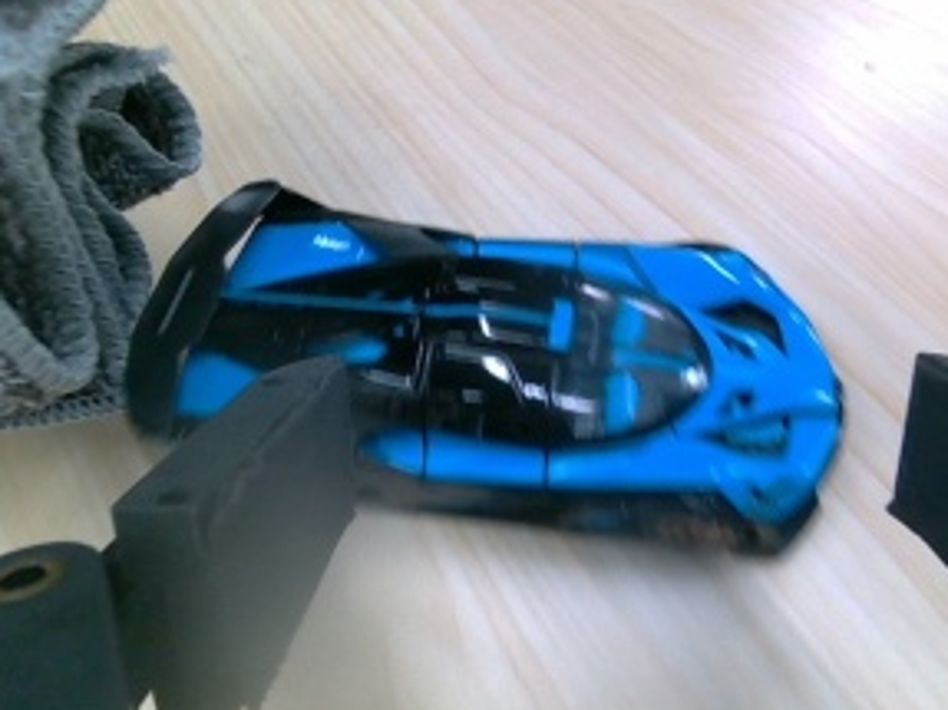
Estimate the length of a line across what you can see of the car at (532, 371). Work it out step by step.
Real size: about 15.1 cm
Edge pixels: (144, 317), (841, 415)
Size in pixels = sqrt((841 - 144)^2 + (415 - 317)^2) = 704 px
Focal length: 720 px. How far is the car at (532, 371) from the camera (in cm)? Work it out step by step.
Depth = focal length * real size / size in pixels = 720 * 15.1 / 704 = 15.4 cm
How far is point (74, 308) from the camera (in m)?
0.131
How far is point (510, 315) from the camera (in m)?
0.153
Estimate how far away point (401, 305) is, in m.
0.153
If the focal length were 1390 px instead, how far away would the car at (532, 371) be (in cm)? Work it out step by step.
Depth = focal length * real size / size in pixels = 1390 * 15.1 / 704 = 29.8 cm
